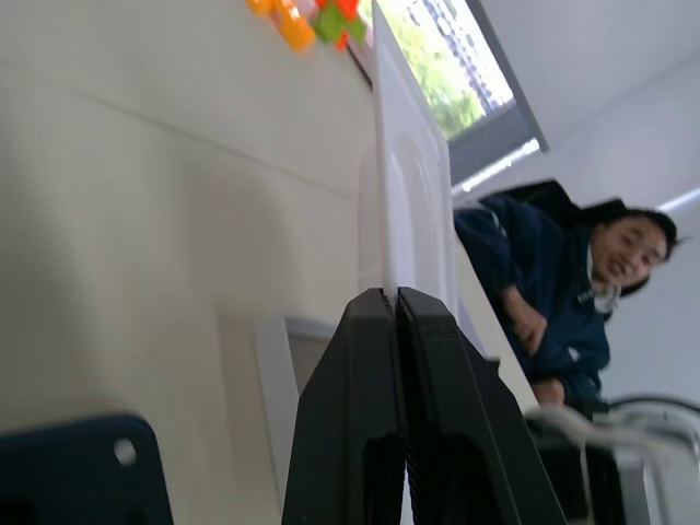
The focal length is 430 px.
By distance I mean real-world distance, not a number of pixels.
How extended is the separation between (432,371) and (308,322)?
183mm

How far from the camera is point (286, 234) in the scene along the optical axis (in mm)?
275

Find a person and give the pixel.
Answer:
[570, 272]

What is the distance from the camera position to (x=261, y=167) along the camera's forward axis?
289 millimetres

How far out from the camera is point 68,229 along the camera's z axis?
0.521 feet

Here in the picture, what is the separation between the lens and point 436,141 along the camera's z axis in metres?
0.19

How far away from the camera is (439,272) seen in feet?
0.58

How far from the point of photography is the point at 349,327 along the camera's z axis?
7.5cm

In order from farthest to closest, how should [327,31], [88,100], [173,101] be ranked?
[327,31], [173,101], [88,100]

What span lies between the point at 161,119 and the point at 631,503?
0.945ft

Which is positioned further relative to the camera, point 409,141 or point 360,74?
point 360,74

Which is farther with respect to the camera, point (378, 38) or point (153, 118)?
point (153, 118)

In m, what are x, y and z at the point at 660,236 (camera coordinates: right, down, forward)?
(0.729, -0.070, 1.004)

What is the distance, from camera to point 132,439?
0.14 metres

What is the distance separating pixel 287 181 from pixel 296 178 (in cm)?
1.4

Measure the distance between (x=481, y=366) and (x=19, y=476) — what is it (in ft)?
0.40

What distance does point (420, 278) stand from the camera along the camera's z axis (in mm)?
159

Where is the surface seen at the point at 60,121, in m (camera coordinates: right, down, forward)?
(-0.121, -0.061, 0.178)
